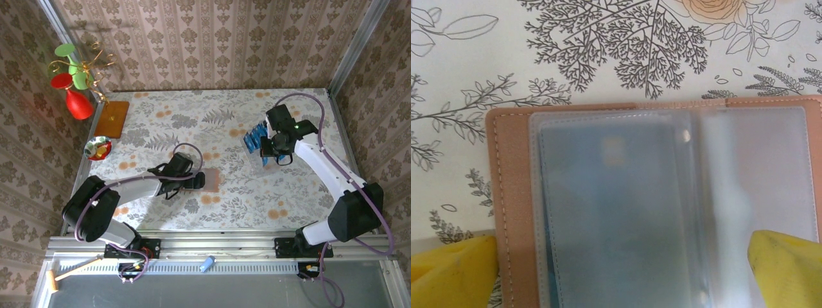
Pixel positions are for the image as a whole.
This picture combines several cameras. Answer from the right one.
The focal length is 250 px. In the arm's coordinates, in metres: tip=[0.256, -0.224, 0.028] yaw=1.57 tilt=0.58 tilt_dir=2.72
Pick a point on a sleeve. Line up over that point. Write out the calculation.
Sleeve: pixel (610, 219)
Going straight down, the gripper lands at: (616, 238)
Error right in the picture ≈ -0.002 m
Error up in the picture ≈ 0.008 m
Picture right, in the arm's axes = (cos(yaw), sin(yaw)) = (cos(1.57), sin(1.57)) = (0.001, 1.000)
Picture up, in the arm's axes = (-sin(yaw), cos(yaw)) = (-1.000, 0.001)
Move = error right × picture right + error up × picture up = -0.002 × (0.001, 1.000) + 0.008 × (-1.000, 0.001) = (-0.008, -0.002) m
Goal = tip + move = (0.256, -0.224) + (-0.008, -0.002) = (0.248, -0.226) m
Distance to move = √((-0.008)² + (-0.002)²) = 0.008 m
Lined up before the move (within 0.02 m)? 0.008 < 0.02, so yes
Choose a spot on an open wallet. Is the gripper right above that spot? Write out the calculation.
Open wallet: pixel (668, 212)
Going straight down, the gripper lands at: (616, 238)
Error right in the picture ≈ 0.025 m
Error up in the picture ≈ 0.009 m
Picture right, in the arm's axes = (cos(yaw), sin(yaw)) = (cos(1.57), sin(1.57)) = (0.001, 1.000)
Picture up, in the arm's axes = (-sin(yaw), cos(yaw)) = (-1.000, 0.001)
Move = error right × picture right + error up × picture up = 0.025 × (0.001, 1.000) + 0.009 × (-1.000, 0.001) = (-0.009, 0.025) m
Goal = tip + move = (0.256, -0.224) + (-0.009, 0.025) = (0.247, -0.199) m
Distance to move = √((-0.009)² + 0.025²) = 0.027 m
Lined up (within 0.02 m)? 0.027 ≥ 0.02, so no
